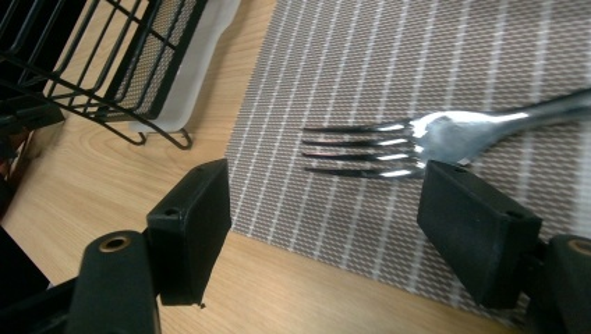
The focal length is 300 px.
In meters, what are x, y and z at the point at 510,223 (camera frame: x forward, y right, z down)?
(0.061, 0.043, 0.011)

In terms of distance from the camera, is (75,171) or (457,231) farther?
(75,171)

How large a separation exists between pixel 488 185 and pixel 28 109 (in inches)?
17.71

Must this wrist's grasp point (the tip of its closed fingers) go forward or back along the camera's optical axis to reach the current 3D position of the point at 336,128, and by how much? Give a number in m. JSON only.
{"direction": "forward", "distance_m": 0.026}

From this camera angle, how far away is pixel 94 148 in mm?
293

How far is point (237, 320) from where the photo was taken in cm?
13.7

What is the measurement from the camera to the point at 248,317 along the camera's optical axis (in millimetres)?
134

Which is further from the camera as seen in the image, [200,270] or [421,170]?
[421,170]

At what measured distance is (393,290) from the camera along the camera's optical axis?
0.10 metres

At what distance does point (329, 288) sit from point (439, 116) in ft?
0.26

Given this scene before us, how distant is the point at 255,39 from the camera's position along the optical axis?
0.20 m

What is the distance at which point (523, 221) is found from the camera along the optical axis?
6.0cm

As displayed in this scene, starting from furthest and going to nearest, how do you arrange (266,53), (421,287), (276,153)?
(266,53) > (276,153) > (421,287)

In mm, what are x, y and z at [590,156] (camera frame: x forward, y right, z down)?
(87, 85, -3)

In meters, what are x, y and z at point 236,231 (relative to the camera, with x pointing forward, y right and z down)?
(0.154, -0.030, 0.033)

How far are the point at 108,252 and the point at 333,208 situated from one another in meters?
0.09

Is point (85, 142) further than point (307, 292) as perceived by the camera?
Yes

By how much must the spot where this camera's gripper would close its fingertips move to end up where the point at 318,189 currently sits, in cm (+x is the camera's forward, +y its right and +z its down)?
(2.2, 0.2, 0.4)

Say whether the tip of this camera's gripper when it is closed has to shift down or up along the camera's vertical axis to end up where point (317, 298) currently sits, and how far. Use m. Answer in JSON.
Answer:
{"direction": "down", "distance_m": 0.046}

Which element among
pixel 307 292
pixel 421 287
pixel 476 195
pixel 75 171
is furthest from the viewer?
pixel 75 171

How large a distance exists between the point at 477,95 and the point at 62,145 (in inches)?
16.38

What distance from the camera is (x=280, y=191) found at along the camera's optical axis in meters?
0.15

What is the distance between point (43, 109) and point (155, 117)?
282mm

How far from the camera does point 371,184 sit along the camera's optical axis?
121 mm

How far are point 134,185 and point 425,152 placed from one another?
0.669 ft

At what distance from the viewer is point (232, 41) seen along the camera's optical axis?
213 mm

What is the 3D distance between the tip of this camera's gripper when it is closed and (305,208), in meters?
0.03
